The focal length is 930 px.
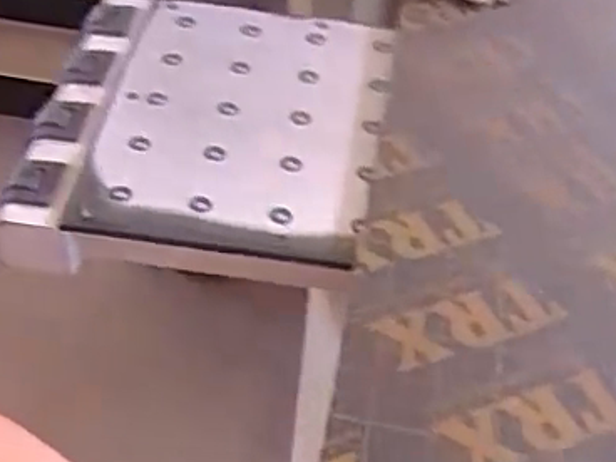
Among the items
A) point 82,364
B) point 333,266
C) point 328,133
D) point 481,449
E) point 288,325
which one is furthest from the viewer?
point 82,364

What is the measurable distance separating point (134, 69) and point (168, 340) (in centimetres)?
148.5

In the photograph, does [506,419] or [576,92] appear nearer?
[506,419]

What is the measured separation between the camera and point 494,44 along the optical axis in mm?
1099

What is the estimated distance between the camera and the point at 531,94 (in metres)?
1.028

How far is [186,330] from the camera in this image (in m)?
2.397

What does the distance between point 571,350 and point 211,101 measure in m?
0.471

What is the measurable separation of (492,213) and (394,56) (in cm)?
31.5

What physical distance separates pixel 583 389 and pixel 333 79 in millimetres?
478

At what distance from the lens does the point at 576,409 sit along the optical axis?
29.32 inches

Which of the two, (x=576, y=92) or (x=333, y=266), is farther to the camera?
(x=576, y=92)

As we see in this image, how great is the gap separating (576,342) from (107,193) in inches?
17.67

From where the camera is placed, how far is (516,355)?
77.6 cm

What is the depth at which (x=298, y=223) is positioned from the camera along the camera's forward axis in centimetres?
89.0

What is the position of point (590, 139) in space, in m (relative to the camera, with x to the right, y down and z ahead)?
(0.302, -0.098, 1.009)

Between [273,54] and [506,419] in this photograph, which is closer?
[506,419]

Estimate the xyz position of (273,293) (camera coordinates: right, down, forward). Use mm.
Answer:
(-76, 139, 2051)

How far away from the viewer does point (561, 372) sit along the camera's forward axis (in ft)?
2.501

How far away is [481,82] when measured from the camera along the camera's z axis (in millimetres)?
1045

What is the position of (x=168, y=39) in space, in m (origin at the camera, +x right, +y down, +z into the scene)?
(-0.166, -0.228, 1.102)

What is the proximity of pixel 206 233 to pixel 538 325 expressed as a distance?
311 millimetres

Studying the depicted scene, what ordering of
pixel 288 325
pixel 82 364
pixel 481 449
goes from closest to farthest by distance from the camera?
pixel 481 449, pixel 288 325, pixel 82 364

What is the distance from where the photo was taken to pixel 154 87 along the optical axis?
1.021 m
